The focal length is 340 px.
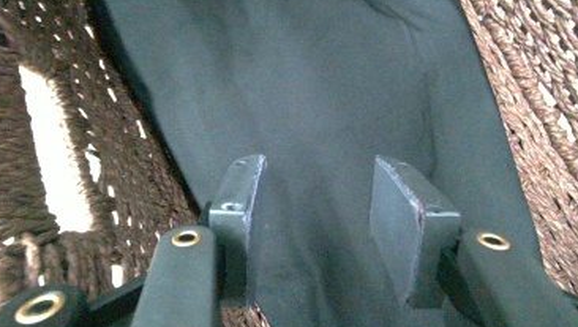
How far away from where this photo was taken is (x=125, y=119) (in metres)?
0.22

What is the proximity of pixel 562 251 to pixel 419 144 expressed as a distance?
0.380ft

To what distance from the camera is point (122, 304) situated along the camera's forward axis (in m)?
0.06

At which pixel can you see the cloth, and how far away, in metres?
[321,70], 0.164 metres

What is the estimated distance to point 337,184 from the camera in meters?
0.15

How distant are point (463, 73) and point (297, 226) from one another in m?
0.12

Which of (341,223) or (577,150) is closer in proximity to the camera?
(341,223)

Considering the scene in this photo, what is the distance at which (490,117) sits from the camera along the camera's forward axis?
0.620 feet

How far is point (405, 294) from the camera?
0.08 m

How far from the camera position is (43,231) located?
11.1 centimetres

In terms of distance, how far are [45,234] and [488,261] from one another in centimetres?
12.5

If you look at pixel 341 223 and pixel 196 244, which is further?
pixel 341 223

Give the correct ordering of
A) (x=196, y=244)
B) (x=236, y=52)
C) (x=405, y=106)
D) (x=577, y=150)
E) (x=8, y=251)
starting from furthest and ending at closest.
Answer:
(x=577, y=150) → (x=236, y=52) → (x=405, y=106) → (x=8, y=251) → (x=196, y=244)

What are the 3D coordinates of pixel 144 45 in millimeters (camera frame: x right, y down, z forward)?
(-86, -70, 200)

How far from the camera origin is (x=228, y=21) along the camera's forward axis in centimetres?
18.7

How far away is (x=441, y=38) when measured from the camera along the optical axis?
18.1 centimetres

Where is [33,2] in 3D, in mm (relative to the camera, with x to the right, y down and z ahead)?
(-125, -79, 164)

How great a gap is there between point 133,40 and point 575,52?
248 mm
